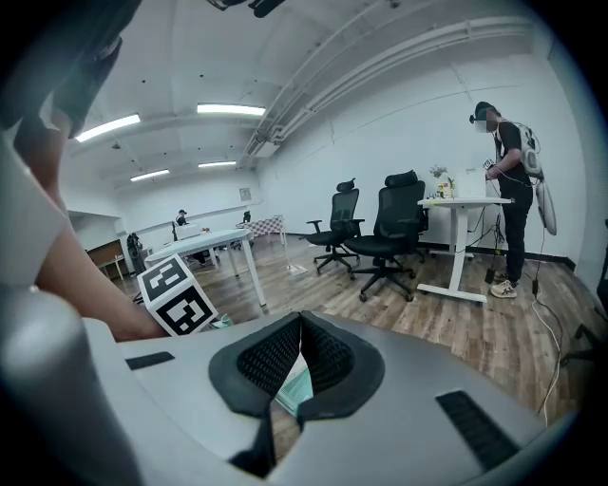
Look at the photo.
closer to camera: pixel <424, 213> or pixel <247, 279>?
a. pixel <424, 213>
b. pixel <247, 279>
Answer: a. pixel <424, 213>
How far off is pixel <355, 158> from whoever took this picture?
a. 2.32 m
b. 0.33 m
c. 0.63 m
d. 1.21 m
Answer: a. 2.32 m
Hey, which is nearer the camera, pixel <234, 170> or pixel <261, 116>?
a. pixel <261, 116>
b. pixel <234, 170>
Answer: a. pixel <261, 116>
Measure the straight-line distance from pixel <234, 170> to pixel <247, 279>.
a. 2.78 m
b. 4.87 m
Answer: b. 4.87 m
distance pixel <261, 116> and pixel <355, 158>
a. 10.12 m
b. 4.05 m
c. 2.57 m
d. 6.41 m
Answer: c. 2.57 m
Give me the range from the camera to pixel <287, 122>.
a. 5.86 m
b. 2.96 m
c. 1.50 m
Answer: b. 2.96 m
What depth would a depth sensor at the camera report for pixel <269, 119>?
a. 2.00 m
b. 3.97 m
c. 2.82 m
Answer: c. 2.82 m
